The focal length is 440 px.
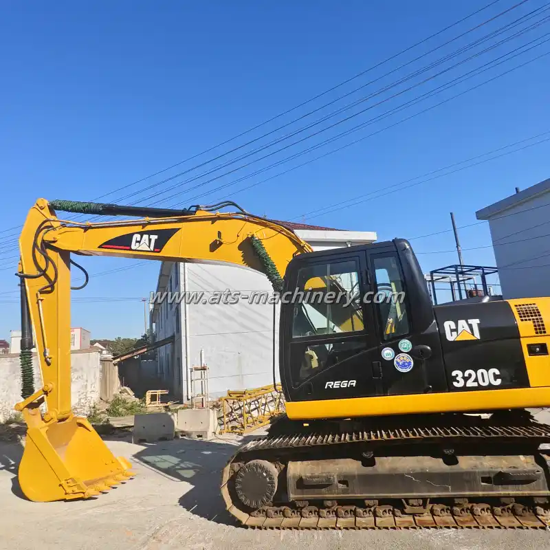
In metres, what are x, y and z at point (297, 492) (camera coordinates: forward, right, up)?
(4.75, 0.24, -2.38)

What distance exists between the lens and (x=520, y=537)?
4.21 meters

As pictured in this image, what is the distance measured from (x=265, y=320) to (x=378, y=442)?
50.6ft

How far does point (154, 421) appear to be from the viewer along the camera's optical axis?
36.9 ft

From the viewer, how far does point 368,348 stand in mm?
4773

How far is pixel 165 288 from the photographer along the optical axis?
3167cm

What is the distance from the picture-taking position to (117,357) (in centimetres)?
2562

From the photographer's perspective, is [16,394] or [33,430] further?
[16,394]

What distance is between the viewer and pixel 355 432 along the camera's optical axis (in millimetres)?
4969

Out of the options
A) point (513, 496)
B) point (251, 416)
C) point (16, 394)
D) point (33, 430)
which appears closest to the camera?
point (513, 496)

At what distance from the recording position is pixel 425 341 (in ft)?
15.4

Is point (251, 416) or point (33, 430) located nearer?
point (33, 430)

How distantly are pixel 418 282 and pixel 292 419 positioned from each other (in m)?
2.11

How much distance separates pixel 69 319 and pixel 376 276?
4761mm

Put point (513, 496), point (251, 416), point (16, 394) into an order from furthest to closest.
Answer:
1. point (16, 394)
2. point (251, 416)
3. point (513, 496)

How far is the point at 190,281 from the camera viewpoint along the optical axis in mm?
19516

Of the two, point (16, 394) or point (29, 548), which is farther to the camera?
point (16, 394)

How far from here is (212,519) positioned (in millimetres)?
5215

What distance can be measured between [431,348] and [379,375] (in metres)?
0.62

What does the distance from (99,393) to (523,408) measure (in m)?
17.9

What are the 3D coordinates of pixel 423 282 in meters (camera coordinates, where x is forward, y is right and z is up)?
(4.83, 1.64, -0.08)

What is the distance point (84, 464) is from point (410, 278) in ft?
18.0

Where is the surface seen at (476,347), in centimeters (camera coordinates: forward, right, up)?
(466, 216, -78)
